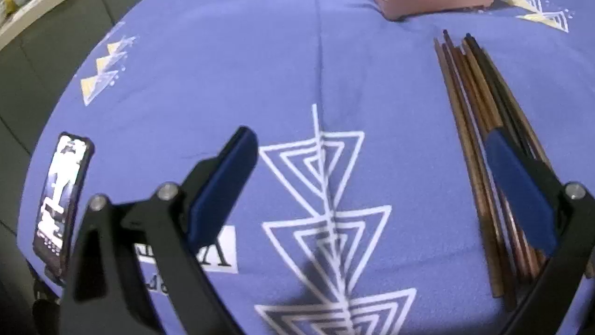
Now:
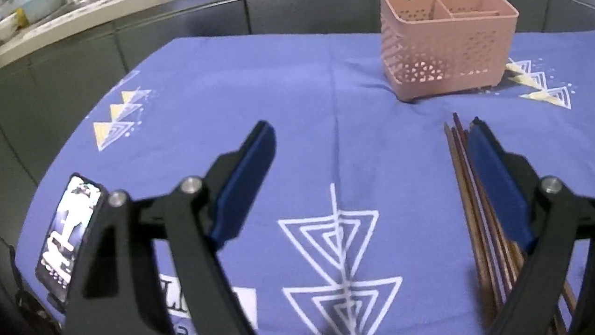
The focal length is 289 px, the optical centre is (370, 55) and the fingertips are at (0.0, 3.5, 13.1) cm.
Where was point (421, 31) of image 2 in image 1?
out of view
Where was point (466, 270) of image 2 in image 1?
[465, 199]
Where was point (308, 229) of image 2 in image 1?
[288, 154]
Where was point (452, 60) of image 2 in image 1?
out of view
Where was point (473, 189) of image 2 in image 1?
[467, 109]
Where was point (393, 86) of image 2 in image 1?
[380, 4]
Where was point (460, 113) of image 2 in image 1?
[451, 30]
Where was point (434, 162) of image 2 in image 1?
[426, 79]
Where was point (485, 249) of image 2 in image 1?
[482, 174]
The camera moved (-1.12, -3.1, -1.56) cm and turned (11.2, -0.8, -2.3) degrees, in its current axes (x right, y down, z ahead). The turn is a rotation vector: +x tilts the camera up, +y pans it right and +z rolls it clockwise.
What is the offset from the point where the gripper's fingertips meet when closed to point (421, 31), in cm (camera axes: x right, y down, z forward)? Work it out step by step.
Match in image 1: out of view, so can't triangulate
Depth by eye ≈ 30.0 cm
Right of the camera = (x - centre x) * depth / focal length = (421 - 370) * 30.0 / 289 = 5.3 cm
Down from the camera = (y - centre y) * depth / focal length = (31 - 55) * 30.0 / 289 = -2.5 cm
From the fingertips = (right, down, depth) - fingertips = (5.3, -2.5, 30.0) - (0.0, 3.5, 13.1) = (5.3, -6.0, 16.9) cm
If I closed now, would that point be between the fingertips? no
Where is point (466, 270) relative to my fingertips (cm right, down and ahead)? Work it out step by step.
Match in image 1: (465, 199)
Lens distortion: too large to triangulate
Depth by eye ≈ 16.3 cm
Right of the camera ≈ 7.1 cm
Down from the camera ≈ 16.1 cm
From the fingertips = (right, down, depth) - fingertips = (7.1, 16.1, 16.3) - (0.0, 3.5, 13.1) = (7.1, 12.6, 3.2) cm
If I closed now, would that point be between the fingertips? no
